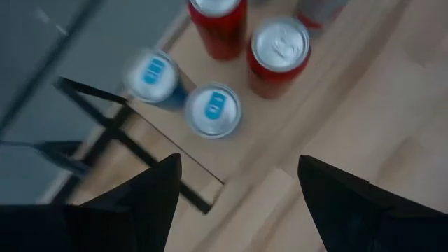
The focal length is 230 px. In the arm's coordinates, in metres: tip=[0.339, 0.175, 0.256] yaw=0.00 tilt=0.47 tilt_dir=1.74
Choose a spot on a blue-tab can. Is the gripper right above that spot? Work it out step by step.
Blue-tab can: at (213, 105)
Spot straight below the gripper: (247, 158)
Offset right in the image ~ -0.029 m
Offset up in the image ~ 0.051 m
Image right, in the arm's axes = (cos(yaw), sin(yaw)) = (cos(0.00), sin(0.00)) = (1.000, 0.000)
Image up, in the arm's axes = (-sin(yaw), cos(yaw)) = (0.000, 1.000)
Move = offset right * image right + offset up * image up = -0.029 * (1.000, 0.000) + 0.051 * (0.000, 1.000) = (-0.029, 0.051) m
Target = tip + move = (0.339, 0.175) + (-0.029, 0.051) = (0.310, 0.226) m
Length of the move = sqrt((-0.029)**2 + 0.051**2) = 0.059 m
Lined up (within 0.02 m)? 0.059 >= 0.02, so no
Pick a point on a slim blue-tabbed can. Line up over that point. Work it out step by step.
Slim blue-tabbed can: at (152, 81)
Spot straight below the gripper: (247, 158)
Offset right in the image ~ -0.087 m
Offset up in the image ~ 0.075 m
Image right, in the arm's axes = (cos(yaw), sin(yaw)) = (cos(0.00), sin(0.00)) = (1.000, 0.000)
Image up, in the arm's axes = (-sin(yaw), cos(yaw)) = (0.000, 1.000)
Move = offset right * image right + offset up * image up = -0.087 * (1.000, 0.000) + 0.075 * (0.000, 1.000) = (-0.087, 0.075) m
Target = tip + move = (0.339, 0.175) + (-0.087, 0.075) = (0.252, 0.250) m
Length of the move = sqrt((-0.087)**2 + 0.075**2) = 0.115 m
Lined up to begin with (within 0.02 m)? 0.115 >= 0.02, so no
